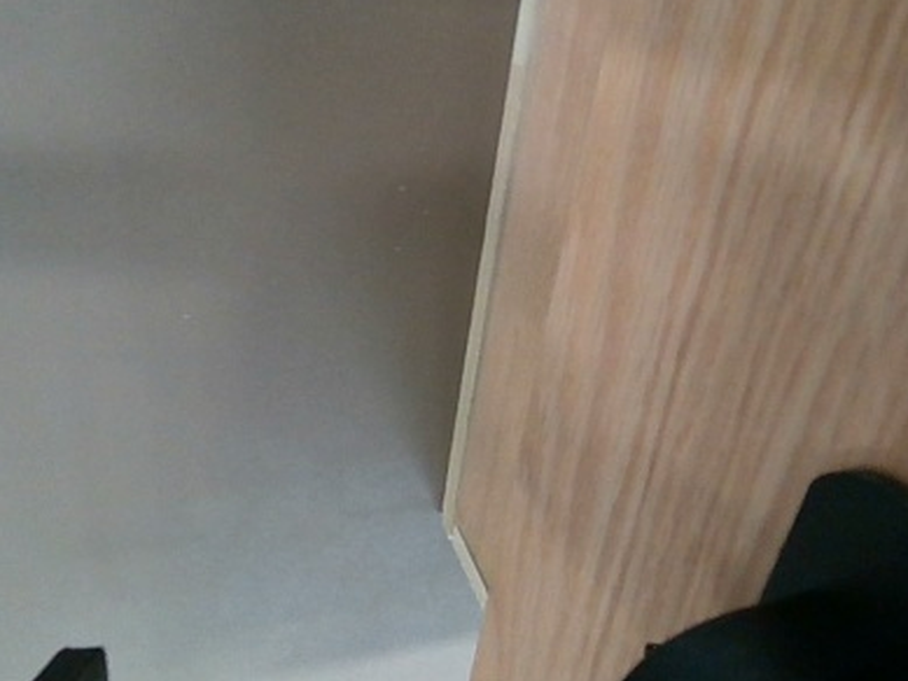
From the hand's current position, the handle at [827, 651] is to the right.
